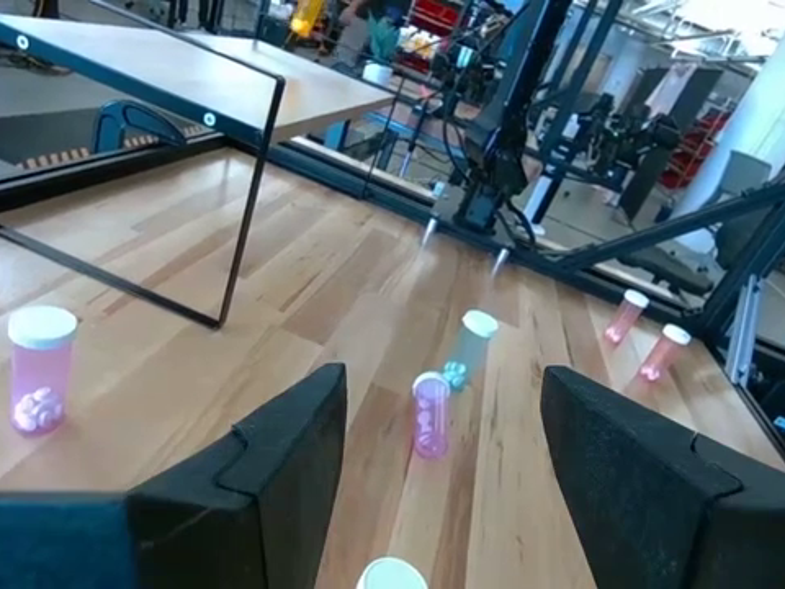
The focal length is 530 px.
[request] how far do I still have to push forward to be even with the pink bottle at <44, 326>
(in cm) Leave out the unit.
[reply] 12.2
[request] How far do I need to slide sideways to line up with the pink bottle at <44, 326>? (in cm) Leave out the unit. Count right as positive.
[reply] -17.4
